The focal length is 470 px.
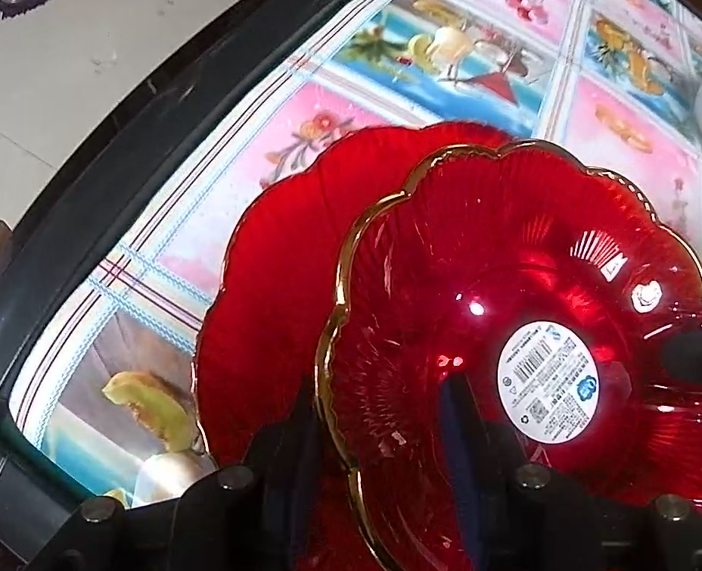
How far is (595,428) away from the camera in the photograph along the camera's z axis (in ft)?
0.490

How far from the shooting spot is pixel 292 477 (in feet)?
0.276

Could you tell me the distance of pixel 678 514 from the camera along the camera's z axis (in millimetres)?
61

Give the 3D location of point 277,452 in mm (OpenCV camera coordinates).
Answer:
(-16, 35, 92)

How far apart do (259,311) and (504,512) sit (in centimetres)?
8.7

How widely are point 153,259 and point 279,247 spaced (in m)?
0.065

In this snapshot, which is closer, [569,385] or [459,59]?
[569,385]

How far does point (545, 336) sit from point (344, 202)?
8.4 cm

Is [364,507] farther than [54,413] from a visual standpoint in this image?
No

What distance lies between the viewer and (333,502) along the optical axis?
114 mm

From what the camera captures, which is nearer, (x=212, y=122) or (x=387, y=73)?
(x=212, y=122)

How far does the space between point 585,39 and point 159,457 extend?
0.416 m

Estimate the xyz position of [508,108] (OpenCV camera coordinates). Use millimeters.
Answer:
(94, -106, 254)

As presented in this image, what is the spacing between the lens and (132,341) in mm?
158

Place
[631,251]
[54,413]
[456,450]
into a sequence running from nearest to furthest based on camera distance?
[456,450] → [54,413] → [631,251]

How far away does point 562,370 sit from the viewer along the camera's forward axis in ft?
0.488

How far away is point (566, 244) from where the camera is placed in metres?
0.163

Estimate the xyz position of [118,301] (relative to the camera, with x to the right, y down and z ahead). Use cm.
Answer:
(-8.9, 0.7, 16.2)

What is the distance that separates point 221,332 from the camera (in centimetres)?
12.4

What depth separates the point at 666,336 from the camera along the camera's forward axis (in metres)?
0.159

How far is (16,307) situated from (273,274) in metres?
0.112

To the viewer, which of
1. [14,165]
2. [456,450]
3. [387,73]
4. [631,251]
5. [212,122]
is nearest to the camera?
[456,450]

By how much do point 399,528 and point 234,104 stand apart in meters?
0.195
